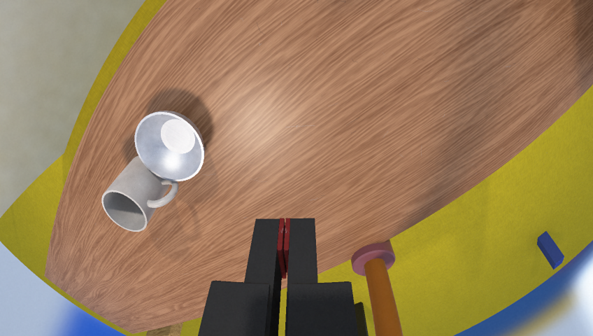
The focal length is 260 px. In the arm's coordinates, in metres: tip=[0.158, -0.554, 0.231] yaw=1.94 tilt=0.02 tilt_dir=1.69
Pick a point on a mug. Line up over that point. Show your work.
Mug: pixel (139, 192)
Where the gripper would land: (292, 91)
Error right in the image ≈ -0.210 m
Error up in the image ≈ -0.092 m
Image right, in the arm's axes = (cos(yaw), sin(yaw)) = (cos(1.94), sin(1.94)) = (-0.361, 0.933)
Image up, in the arm's axes = (-sin(yaw), cos(yaw)) = (-0.933, -0.361)
Move = error right × image right + error up × image up = -0.210 × (-0.361, 0.933) + (-0.092) × (-0.933, -0.361) = (0.162, -0.163) m
New position = tip + move = (0.158, -0.554) + (0.162, -0.163) = (0.320, -0.717) m
Length of the move = √(0.162² + (-0.163)²) = 0.230 m
Lined up before moving (within 0.02 m)? 0.230 ≥ 0.02, so no
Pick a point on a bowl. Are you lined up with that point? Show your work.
Bowl: pixel (169, 146)
Where the gripper would land: (292, 91)
Error right in the image ≈ -0.181 m
Error up in the image ≈ -0.062 m
Image right, in the arm's axes = (cos(yaw), sin(yaw)) = (cos(1.94), sin(1.94)) = (-0.361, 0.933)
Image up, in the arm's axes = (-sin(yaw), cos(yaw)) = (-0.933, -0.361)
Move = error right × image right + error up × image up = -0.181 × (-0.361, 0.933) + (-0.062) × (-0.933, -0.361) = (0.123, -0.146) m
New position = tip + move = (0.158, -0.554) + (0.123, -0.146) = (0.281, -0.700) m
Length of the move = √(0.123² + (-0.146)²) = 0.191 m
Lined up (within 0.02 m)? 0.191 ≥ 0.02, so no
